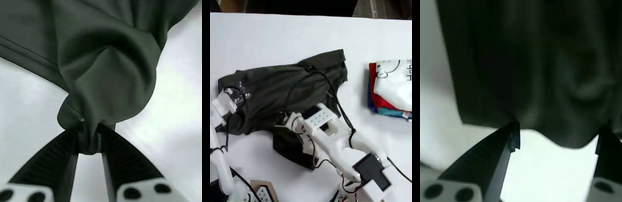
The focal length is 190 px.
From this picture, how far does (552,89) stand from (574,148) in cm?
4.5

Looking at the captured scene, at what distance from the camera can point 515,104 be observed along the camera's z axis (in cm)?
12.0

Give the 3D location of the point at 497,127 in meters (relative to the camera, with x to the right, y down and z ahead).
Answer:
(-0.016, 0.018, 0.132)

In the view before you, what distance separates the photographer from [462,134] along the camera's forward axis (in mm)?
144

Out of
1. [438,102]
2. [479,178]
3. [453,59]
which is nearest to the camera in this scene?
[479,178]

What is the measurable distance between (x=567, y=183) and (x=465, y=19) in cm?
14.3

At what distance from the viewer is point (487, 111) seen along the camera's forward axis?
0.411 ft

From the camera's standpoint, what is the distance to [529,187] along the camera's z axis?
0.172 meters

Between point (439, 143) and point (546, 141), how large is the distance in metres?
0.086

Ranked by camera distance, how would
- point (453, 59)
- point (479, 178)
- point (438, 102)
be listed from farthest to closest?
point (438, 102)
point (453, 59)
point (479, 178)

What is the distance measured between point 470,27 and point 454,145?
9.6 cm

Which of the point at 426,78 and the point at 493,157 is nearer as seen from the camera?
the point at 493,157

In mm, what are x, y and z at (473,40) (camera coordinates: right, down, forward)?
(-24, -31, 99)

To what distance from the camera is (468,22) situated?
0.095 metres

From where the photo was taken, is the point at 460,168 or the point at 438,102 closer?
the point at 460,168

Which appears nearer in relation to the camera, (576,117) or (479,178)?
(479,178)

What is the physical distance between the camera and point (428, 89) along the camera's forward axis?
0.410ft

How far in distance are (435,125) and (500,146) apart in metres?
0.064

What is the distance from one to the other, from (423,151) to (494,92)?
95 mm

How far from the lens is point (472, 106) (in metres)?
0.125

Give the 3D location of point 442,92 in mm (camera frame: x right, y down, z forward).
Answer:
(-50, -5, 124)

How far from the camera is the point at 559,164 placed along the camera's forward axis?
0.145m

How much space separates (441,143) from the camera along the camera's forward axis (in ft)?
0.509
